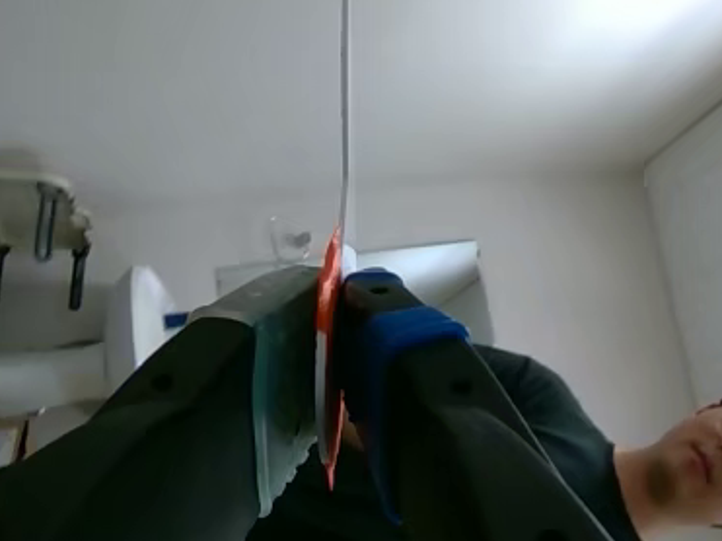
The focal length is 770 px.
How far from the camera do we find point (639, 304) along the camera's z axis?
2551mm

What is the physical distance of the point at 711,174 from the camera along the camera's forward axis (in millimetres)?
2223

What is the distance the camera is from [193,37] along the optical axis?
1.595 m

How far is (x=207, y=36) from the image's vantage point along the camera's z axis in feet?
5.222

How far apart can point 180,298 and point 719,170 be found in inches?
67.61

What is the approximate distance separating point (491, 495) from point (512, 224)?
101.33 inches

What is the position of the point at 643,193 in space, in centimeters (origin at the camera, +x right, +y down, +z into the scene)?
(98.8, -26.9, 261.3)

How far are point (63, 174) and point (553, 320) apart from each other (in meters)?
1.582

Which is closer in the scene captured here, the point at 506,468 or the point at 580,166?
the point at 506,468

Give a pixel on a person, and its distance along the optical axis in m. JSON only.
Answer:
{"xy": [707, 458], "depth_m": 0.958}

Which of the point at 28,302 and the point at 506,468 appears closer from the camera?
the point at 506,468

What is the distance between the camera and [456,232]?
8.460 ft

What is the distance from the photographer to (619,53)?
180.9 cm

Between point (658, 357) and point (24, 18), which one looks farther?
point (658, 357)

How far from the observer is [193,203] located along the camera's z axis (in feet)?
8.289

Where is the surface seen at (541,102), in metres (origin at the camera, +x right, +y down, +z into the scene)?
(0.488, -0.453, 2.030)

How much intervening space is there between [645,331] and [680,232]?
35.7 centimetres

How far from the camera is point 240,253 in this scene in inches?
99.96
